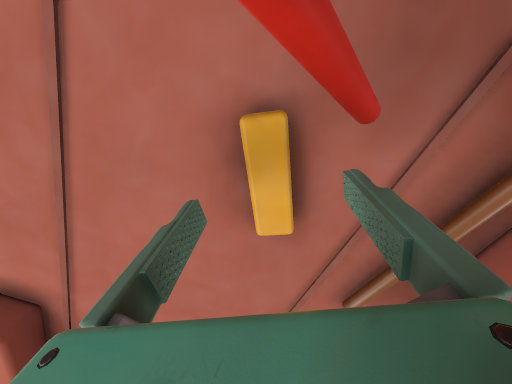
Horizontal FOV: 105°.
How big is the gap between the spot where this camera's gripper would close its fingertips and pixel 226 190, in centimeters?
6.2

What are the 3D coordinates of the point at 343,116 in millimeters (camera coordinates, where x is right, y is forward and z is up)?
(70, 157, 60)

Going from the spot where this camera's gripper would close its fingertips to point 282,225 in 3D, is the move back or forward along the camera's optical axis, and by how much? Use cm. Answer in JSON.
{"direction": "forward", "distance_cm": 3.5}

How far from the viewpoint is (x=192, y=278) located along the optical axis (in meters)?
0.25

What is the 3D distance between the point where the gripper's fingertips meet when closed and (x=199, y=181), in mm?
80

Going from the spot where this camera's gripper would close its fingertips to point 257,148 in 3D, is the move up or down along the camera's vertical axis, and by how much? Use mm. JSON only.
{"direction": "up", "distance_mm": 39}

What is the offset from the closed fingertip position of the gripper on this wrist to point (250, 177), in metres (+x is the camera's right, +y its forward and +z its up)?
(-0.014, 0.017, 0.017)

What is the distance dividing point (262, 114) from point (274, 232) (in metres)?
0.10

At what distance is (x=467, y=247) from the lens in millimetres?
204

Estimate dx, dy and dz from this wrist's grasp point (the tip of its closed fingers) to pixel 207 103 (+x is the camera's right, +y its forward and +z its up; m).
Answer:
(-0.049, 0.014, 0.077)

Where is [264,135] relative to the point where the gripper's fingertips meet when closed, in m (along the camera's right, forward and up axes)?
(-0.003, 0.001, 0.047)

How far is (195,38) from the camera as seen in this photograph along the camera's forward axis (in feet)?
0.46

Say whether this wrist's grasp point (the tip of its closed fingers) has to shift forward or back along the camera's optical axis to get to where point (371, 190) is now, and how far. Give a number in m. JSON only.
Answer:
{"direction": "back", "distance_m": 0.045}

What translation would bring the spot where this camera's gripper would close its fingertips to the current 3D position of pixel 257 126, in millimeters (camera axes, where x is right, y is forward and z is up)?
(-8, -2, 53)

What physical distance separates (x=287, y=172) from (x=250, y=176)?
0.099 feet

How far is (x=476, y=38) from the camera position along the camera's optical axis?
0.13 m

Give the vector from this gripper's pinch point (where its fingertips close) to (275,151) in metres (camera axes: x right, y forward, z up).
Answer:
(0.006, 0.006, 0.036)

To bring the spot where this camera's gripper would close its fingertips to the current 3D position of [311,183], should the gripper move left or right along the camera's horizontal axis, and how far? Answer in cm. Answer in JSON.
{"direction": "right", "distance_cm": 4.2}

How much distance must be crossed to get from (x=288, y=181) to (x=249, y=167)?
3.4 cm

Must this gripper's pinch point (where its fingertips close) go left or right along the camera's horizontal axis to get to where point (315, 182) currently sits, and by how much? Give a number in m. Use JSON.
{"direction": "right", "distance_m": 0.046}
